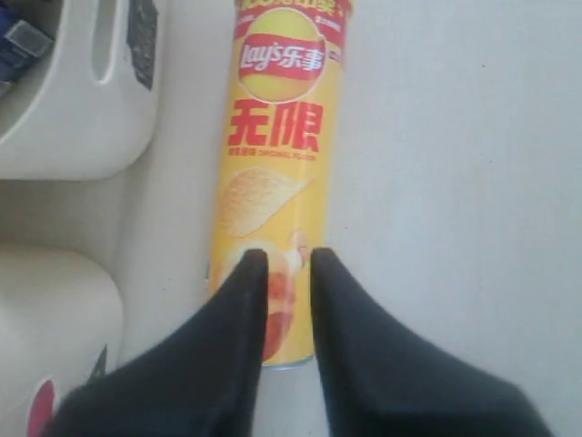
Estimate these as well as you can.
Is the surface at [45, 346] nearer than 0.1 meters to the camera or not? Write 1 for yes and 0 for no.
0
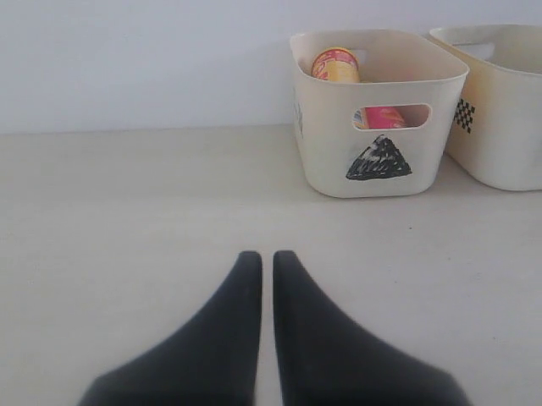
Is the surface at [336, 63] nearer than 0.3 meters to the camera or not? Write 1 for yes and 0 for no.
0
